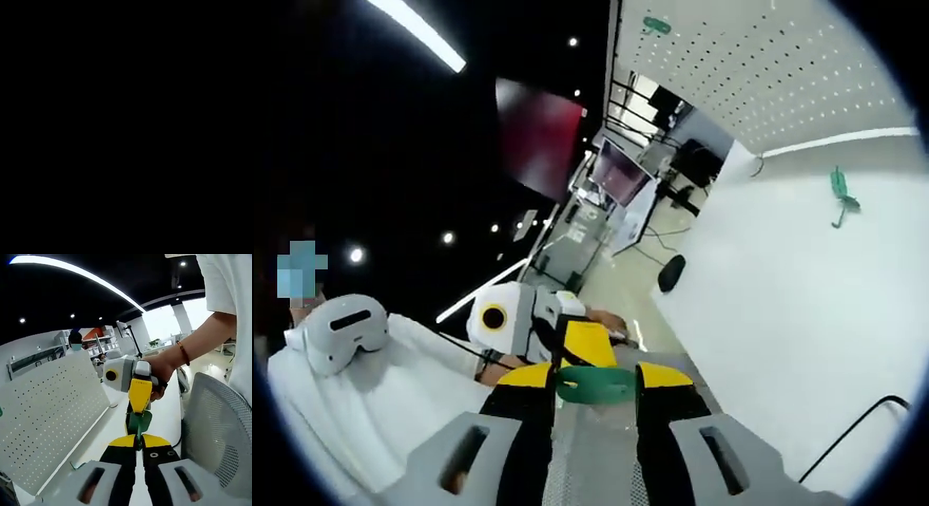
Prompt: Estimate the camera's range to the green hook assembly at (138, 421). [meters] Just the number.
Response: 0.11

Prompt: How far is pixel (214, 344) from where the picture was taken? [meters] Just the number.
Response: 0.20

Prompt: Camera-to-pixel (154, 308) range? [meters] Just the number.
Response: 4.70

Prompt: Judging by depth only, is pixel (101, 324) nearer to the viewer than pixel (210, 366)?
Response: No.

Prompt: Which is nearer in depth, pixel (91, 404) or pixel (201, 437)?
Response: pixel (201, 437)

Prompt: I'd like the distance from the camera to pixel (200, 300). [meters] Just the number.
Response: 3.40

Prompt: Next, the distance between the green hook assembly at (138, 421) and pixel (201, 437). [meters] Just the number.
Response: 0.21

